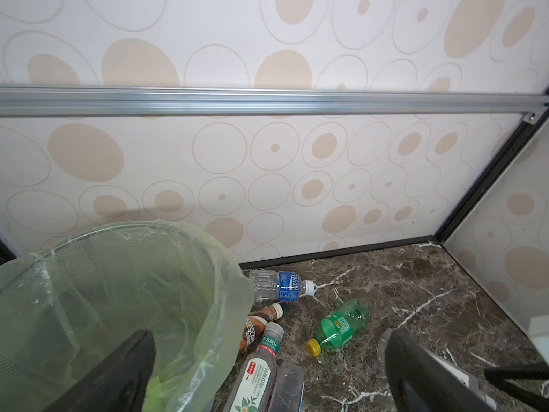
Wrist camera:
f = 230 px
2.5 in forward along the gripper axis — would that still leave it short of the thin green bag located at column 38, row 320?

yes

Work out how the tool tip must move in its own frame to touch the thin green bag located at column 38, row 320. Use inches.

11.3 to the left, 6.3 down and 5.7 forward

